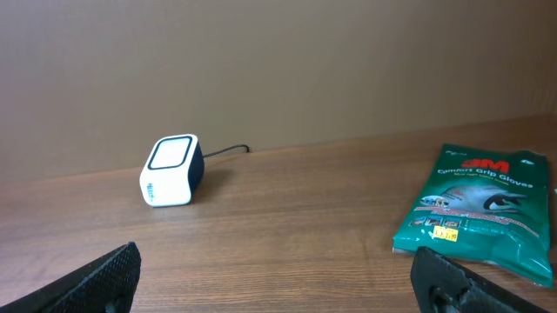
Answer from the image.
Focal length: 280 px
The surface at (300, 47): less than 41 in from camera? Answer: yes
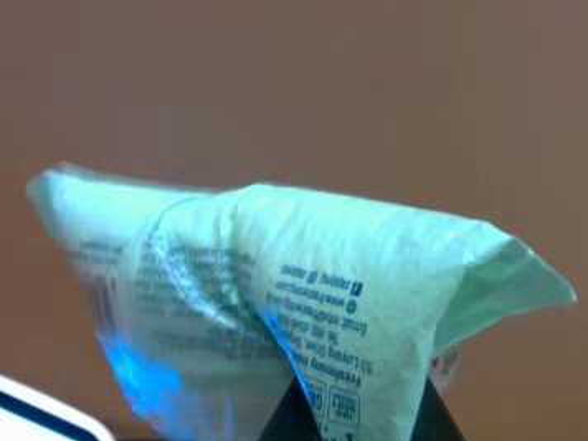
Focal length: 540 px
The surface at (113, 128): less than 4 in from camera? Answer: no
